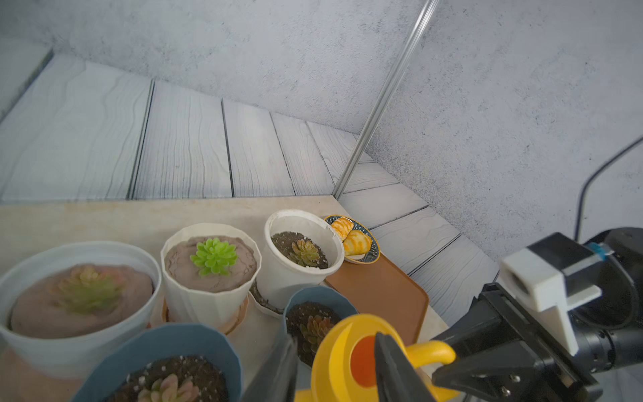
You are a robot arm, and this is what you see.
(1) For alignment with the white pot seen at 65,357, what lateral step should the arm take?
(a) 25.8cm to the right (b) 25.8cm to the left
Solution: (b)
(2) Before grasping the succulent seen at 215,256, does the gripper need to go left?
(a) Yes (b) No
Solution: (a)
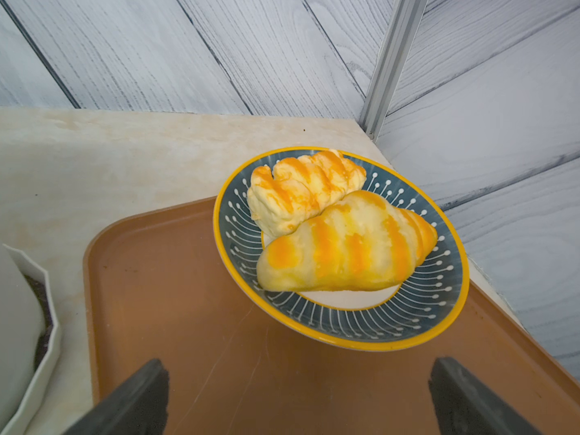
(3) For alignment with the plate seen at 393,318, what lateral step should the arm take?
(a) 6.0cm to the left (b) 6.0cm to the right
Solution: (b)
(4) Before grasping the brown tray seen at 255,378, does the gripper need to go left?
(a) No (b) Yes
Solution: (b)
